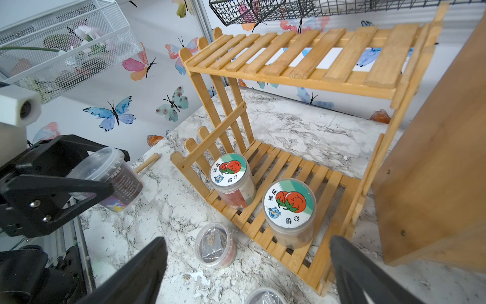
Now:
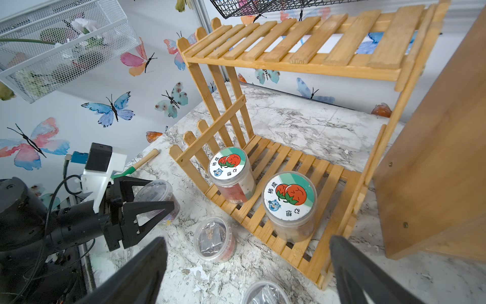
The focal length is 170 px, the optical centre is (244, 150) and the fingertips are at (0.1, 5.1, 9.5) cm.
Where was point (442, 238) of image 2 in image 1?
[439, 246]
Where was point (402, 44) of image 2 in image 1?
[397, 63]
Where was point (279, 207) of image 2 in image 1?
[279, 215]
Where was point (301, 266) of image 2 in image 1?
[301, 272]
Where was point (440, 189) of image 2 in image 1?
[437, 198]
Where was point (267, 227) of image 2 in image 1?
[267, 233]
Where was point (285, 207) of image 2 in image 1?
[285, 215]
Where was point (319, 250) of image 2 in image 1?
[319, 256]
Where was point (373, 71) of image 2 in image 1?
[370, 89]
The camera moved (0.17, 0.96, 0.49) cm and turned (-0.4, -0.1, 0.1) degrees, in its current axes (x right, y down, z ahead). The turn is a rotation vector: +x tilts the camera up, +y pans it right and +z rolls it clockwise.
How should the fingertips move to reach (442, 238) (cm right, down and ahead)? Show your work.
Same point in image 1: (439, 246)
Lens distortion: small
Without the rotation = (439, 246) rotated by (0.4, 0.1, -0.1) degrees = (439, 244)
Disparity in y = 244 - 238 = 6 px, too small to triangulate
Estimated depth ≈ 18.2 cm
Right of the camera ≈ 21.2 cm
Down from the camera ≈ 8.8 cm
From the fingertips = (right, down, depth) - fingertips = (21.2, 8.8, 18.2) - (0.1, 5.1, 9.5) = (21.1, 3.7, 8.7) cm
Between the fingers? no
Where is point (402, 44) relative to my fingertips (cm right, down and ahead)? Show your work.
Same point in image 1: (397, 63)
Lens distortion: small
Without the rotation = (397, 63) rotated by (0.4, 0.1, -0.1) degrees = (398, 61)
Disparity in y = 61 - 44 = 17 px
Pixels from centre = 61 - 150 = -89 px
Depth = (focal length * move down - pixels from centre * move ahead) / disparity = (170 * 0.96 - (-89) * 0.49) / 17 = (163.2 - (-43.61)) / 17 = 206.81 / 17 = 12.2 cm
Right of the camera ≈ 11.4 cm
Down from the camera ≈ -7.2 cm
From the fingertips = (right, down, depth) - fingertips = (11.4, -7.2, 12.2) - (0.1, 5.1, 9.5) = (11.3, -12.3, 2.7) cm
Between the fingers? no
